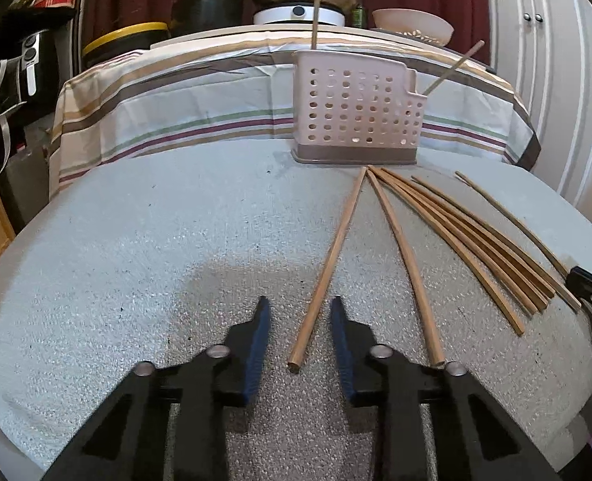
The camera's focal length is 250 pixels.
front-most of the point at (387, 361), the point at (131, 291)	point at (387, 361)
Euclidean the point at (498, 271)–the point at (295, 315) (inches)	6.2
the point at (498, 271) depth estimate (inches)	5.7
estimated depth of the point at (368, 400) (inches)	2.5
